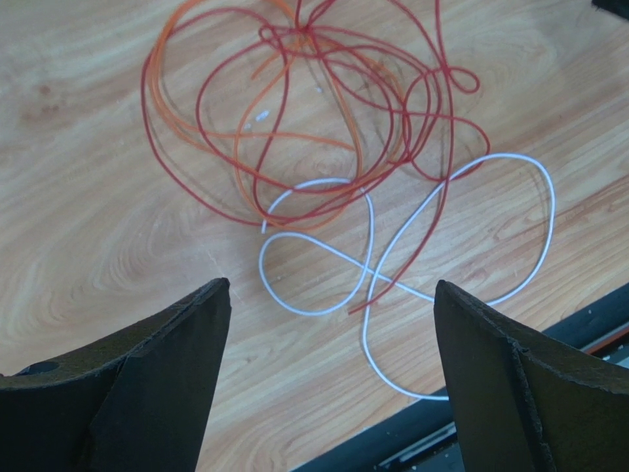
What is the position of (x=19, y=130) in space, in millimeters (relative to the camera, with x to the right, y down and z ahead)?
(-172, -62, 254)

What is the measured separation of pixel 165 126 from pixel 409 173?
15.3cm

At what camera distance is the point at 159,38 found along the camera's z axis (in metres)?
0.253

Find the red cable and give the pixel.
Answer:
(423, 242)

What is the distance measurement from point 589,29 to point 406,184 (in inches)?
6.31

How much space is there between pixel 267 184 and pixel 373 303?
0.101 m

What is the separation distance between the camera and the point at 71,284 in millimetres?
262

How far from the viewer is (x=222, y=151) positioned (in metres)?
0.262

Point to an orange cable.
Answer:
(159, 48)

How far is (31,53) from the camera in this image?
252 mm

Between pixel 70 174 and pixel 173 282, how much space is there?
0.088m

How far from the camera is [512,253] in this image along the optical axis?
0.914 ft

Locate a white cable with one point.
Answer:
(552, 216)

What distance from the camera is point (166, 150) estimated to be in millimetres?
260

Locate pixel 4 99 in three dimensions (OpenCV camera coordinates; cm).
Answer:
(-17.9, -7.9, 25.2)

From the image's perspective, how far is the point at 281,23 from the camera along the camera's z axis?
0.850 feet

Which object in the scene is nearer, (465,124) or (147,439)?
(147,439)

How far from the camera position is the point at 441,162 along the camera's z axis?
271mm

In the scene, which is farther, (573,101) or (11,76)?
(573,101)

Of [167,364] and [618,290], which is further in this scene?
[618,290]
